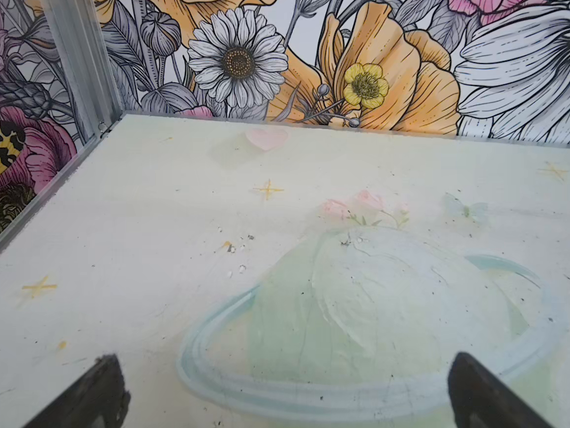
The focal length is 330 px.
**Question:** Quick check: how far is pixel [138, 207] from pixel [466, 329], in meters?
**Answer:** 0.284 meters

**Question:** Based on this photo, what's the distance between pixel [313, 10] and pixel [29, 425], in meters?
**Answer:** 0.411 meters

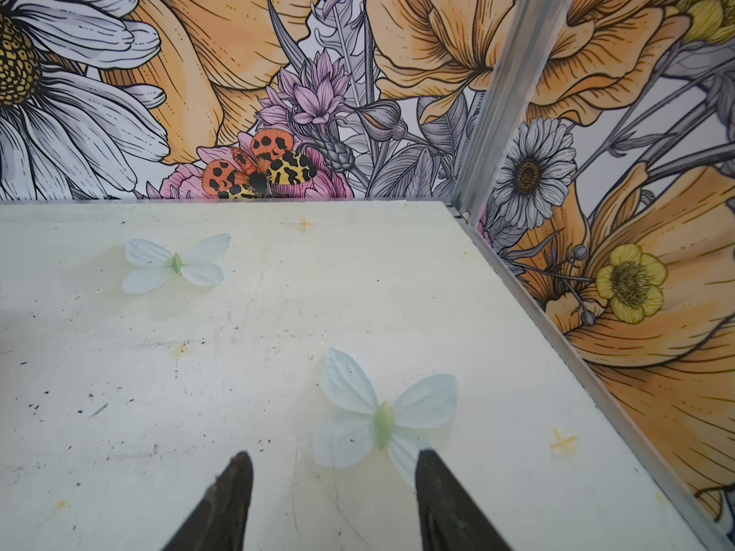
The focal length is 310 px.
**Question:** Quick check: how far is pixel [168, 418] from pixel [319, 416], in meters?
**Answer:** 0.099 meters

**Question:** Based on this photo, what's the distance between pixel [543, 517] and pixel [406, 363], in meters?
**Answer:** 0.117 meters

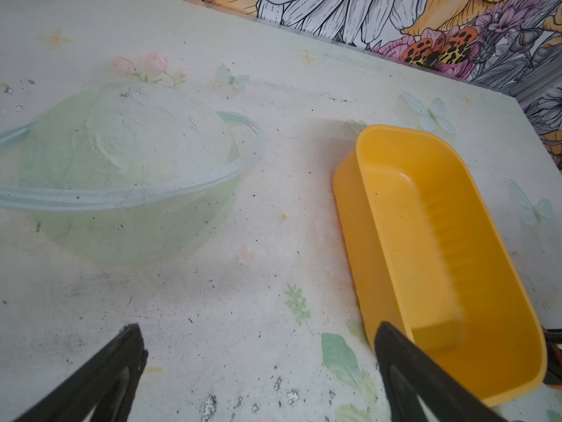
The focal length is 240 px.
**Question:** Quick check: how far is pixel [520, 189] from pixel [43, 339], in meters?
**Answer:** 0.701 meters

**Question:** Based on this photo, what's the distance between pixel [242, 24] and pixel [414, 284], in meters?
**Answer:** 0.420 meters

